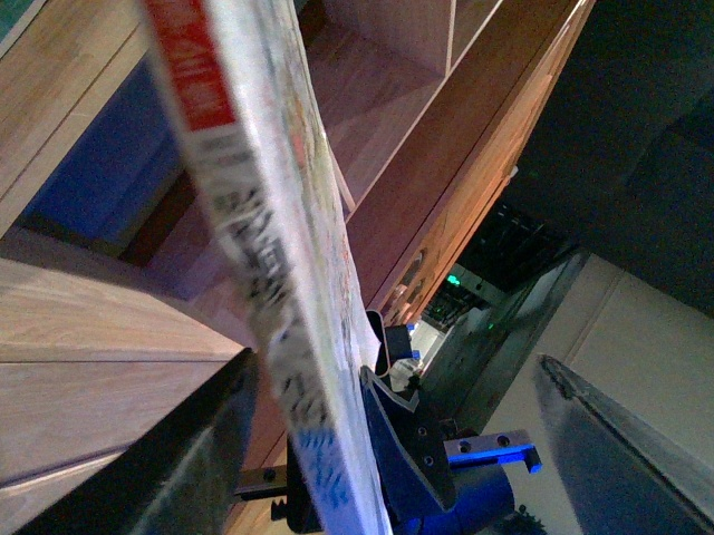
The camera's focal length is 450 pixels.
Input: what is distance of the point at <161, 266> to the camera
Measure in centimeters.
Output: 91.1
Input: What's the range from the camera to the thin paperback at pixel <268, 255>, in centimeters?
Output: 7.3
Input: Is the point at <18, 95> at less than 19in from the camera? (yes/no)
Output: yes
